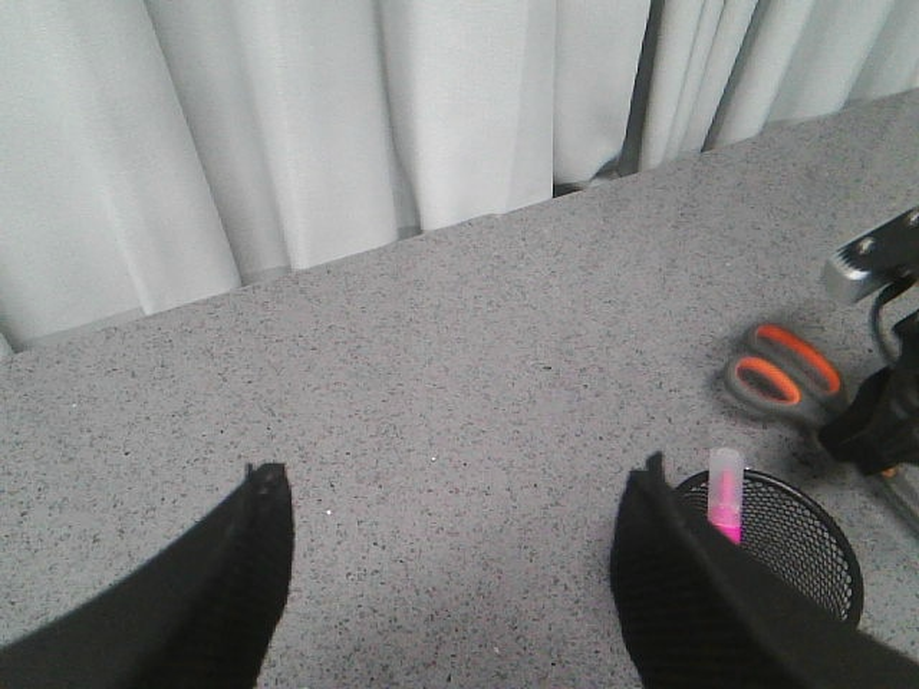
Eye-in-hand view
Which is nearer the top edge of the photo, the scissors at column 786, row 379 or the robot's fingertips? the scissors at column 786, row 379
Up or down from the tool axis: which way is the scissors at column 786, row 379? down
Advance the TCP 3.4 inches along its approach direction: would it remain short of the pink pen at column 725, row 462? yes
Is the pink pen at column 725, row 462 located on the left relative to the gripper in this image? no
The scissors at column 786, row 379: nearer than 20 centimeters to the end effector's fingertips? no
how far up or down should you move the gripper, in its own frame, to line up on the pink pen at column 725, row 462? down by 4.4 inches
